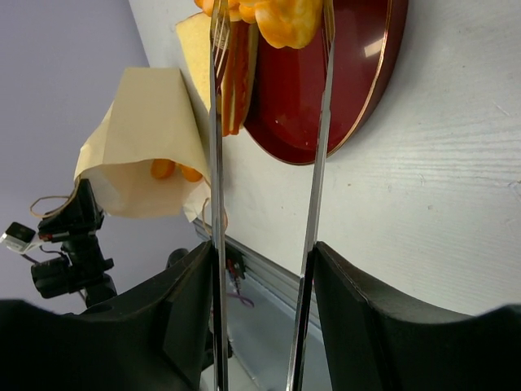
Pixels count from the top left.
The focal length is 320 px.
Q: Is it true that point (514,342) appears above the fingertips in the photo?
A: no
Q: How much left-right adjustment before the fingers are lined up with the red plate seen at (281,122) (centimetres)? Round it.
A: 2 centimetres to the right
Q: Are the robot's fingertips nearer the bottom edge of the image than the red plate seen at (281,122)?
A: yes
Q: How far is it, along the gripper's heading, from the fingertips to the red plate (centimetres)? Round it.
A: around 24 centimetres
